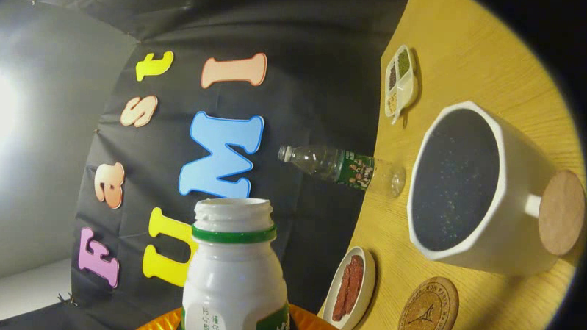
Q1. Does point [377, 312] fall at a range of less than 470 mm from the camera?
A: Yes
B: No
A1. A

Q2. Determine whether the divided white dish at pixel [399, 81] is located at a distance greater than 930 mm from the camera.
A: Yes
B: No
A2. B

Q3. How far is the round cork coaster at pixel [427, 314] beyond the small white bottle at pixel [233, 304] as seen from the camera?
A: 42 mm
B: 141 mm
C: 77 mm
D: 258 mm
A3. C

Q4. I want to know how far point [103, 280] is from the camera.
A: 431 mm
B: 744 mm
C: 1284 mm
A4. B

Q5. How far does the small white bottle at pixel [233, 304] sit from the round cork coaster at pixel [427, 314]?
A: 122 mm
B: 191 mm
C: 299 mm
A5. B

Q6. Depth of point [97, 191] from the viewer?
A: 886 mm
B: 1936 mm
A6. A

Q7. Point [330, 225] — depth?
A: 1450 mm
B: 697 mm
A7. B

